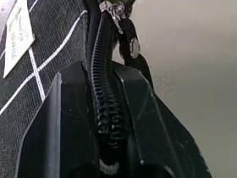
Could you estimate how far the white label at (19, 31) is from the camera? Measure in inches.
~6.5 inches

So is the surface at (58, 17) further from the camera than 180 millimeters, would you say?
no

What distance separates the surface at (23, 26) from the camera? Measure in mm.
~161 millimeters

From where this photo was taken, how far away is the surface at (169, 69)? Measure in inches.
~9.6 inches

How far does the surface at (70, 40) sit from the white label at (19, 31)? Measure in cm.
~5.9 centimeters

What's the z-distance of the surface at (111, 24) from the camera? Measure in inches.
~4.2 inches

